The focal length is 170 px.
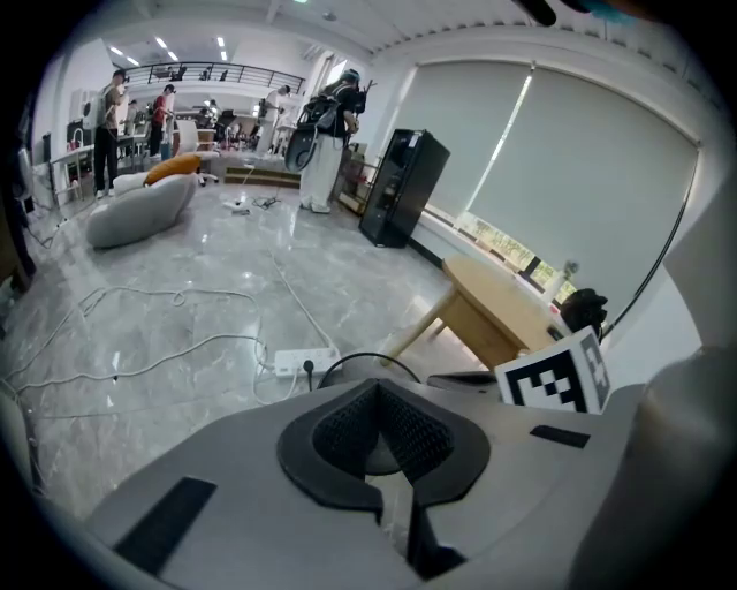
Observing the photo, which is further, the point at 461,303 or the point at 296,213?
the point at 296,213

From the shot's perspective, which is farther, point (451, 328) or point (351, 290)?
point (351, 290)

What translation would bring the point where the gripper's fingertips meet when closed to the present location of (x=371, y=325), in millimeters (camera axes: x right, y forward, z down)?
(-18, 689, 98)

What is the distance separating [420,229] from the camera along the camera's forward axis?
1.797 m

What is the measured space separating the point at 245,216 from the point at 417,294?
1.514 m

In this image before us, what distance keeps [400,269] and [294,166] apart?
4.498 feet

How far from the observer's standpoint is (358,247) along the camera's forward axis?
1.426 meters

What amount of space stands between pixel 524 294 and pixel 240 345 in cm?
107.0

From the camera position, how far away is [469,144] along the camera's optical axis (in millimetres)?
1344

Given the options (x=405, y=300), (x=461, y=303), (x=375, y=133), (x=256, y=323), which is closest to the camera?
(x=461, y=303)

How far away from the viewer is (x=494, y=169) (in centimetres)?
124.4

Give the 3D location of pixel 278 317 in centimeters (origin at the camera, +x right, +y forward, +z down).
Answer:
(-38.2, 64.3, 9.9)

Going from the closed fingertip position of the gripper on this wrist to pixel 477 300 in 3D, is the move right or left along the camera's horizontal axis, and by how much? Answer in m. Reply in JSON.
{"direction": "right", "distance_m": 0.210}

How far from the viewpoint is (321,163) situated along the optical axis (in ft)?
4.763

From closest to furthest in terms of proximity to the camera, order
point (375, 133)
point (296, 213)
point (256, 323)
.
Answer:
point (256, 323)
point (296, 213)
point (375, 133)

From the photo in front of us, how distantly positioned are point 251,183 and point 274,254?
6.861 ft

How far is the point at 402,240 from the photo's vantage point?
66.15 inches

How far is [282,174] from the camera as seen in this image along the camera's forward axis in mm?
2329

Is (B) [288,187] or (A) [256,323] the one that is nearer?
(A) [256,323]

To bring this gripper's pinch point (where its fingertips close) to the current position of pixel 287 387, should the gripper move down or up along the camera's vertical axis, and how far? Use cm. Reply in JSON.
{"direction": "down", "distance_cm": 23.6}

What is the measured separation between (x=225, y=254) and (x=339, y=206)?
1.802 metres

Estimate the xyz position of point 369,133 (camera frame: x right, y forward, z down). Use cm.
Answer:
(-6.9, 212.0, -245.9)

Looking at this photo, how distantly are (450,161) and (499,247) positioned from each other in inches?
41.83

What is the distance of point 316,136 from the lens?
1195 mm

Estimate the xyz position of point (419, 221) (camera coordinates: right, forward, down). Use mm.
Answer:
(503, 1789, -776)

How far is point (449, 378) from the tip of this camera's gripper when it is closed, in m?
0.134

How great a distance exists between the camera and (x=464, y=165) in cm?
144.8
